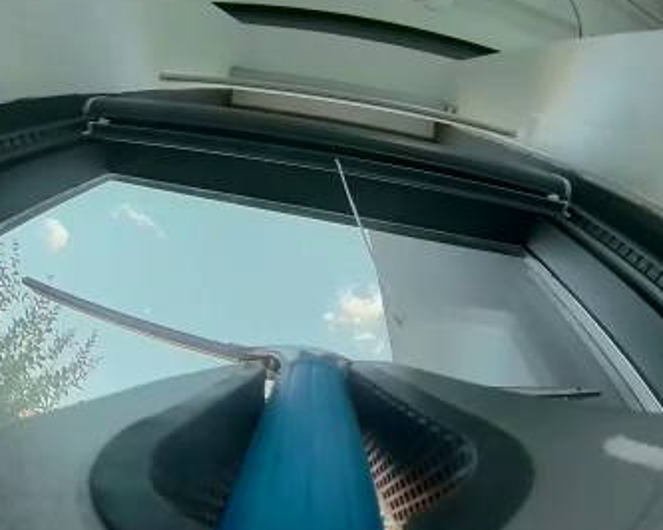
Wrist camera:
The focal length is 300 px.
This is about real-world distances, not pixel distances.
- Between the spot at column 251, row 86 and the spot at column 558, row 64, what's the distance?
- 57.8 cm
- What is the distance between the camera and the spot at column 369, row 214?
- 37.6 cm
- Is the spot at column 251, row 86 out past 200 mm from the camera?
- yes
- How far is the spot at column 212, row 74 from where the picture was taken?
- 69.6 cm
